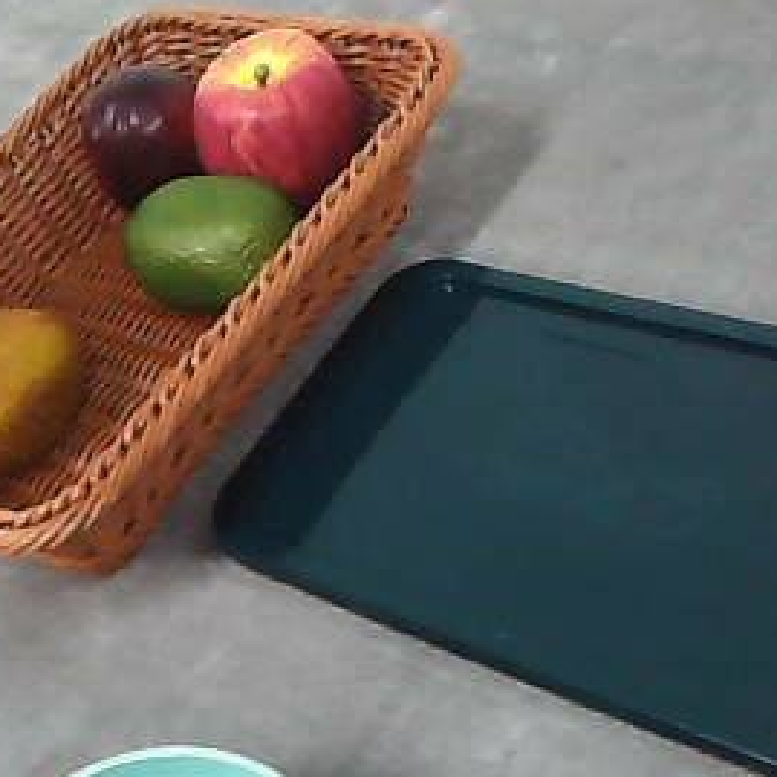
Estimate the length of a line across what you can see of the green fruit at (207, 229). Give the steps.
Real size ≈ 6.3 cm
Opposite edges: (148, 289), (258, 179)
Apparent size = sqrt((258 - 148)^2 + (289 - 179)^2) = 156 px
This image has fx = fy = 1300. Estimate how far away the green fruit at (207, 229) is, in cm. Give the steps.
Distance from the camera = focal length * real size / apparent size = 1300 * 6.3 / 156 = 52.5 cm
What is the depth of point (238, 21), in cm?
58.7
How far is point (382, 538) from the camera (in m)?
0.461
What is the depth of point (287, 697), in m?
0.437
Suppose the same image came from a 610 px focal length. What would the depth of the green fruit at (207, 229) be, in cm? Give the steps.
Distance from the camera = focal length * real size / apparent size = 610 * 6.3 / 156 = 24.6 cm
